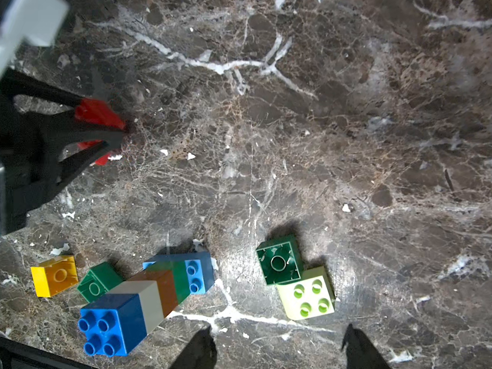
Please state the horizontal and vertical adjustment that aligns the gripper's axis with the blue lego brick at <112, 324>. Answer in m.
To line the gripper up with the blue lego brick at <112, 324> in its own frame, it should move 0.11 m left and 0.06 m down.
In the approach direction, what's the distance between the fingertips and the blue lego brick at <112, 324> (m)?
Depth-wise, along the approach, the blue lego brick at <112, 324> lies in front of the fingers by 0.05 m.
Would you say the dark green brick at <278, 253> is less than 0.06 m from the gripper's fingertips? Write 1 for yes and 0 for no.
0
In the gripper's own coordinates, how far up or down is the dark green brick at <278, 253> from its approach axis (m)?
For the arm to point straight at the dark green brick at <278, 253>, its up/down shift in the gripper frame is 0.05 m down.
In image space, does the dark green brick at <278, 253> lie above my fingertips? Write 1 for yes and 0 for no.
1.
